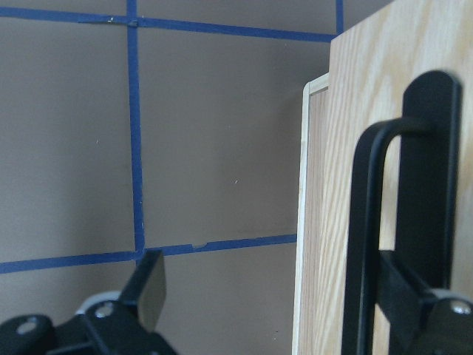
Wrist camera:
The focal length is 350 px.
Q1. Along the viewing direction, how far away is the bar at pixel [362, 259]? Answer in cm.
A1. 13.6

Q2. What's the left-right and up-down distance between where the gripper is pointing and the bar at pixel [362, 259]? Answer in cm. Use signs: + is right and up.
A2. 3.6, 1.0

